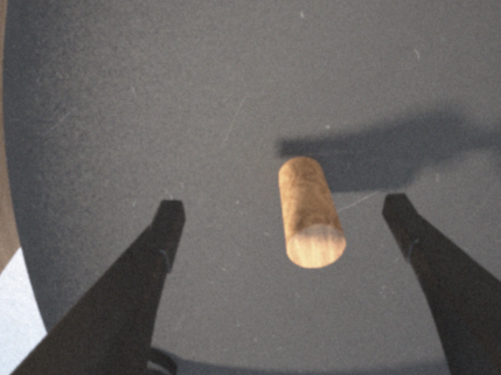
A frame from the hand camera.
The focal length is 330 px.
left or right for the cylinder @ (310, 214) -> Right
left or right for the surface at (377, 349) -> Right
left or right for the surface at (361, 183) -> Right
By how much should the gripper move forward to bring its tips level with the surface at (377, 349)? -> 0.057m
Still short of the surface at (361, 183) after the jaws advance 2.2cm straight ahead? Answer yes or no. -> Yes
